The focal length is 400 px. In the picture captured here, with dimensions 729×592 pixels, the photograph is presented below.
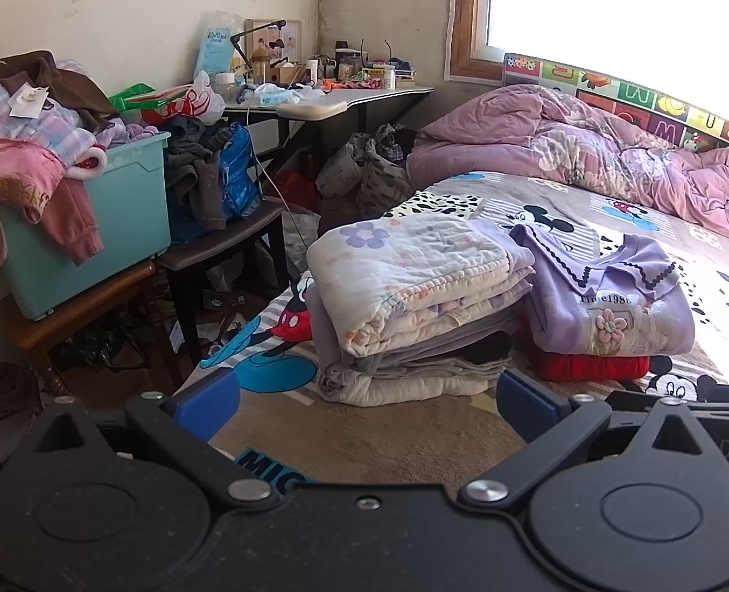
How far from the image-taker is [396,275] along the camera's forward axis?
390mm

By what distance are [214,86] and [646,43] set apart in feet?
5.810

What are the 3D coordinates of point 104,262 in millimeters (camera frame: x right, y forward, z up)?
(-588, 771, 70)

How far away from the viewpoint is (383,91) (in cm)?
146.7

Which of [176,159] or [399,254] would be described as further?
[176,159]

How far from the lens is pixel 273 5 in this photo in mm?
1443

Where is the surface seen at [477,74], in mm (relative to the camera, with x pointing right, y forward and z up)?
(512, 1573, 998)

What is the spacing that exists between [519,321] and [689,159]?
1.436 m

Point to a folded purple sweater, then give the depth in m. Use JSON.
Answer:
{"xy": [604, 297], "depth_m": 0.432}

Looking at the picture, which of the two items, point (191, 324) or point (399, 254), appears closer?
point (399, 254)

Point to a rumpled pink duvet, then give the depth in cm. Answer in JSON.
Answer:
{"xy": [608, 160], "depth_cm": 120.0}

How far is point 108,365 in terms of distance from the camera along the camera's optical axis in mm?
850

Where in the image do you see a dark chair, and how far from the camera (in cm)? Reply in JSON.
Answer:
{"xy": [226, 244], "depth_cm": 101.8}

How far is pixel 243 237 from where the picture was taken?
3.522 ft

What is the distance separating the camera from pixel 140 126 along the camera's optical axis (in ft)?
2.817

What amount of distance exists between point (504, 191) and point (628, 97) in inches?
34.54

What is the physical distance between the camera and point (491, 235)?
0.468 meters

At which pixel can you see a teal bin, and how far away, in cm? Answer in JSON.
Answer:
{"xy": [135, 211], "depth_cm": 80.7}

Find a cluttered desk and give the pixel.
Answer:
(324, 93)

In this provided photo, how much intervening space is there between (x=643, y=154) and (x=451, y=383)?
1367 millimetres

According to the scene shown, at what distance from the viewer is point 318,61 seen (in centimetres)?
151.9

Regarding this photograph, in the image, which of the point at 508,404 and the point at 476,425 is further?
the point at 476,425
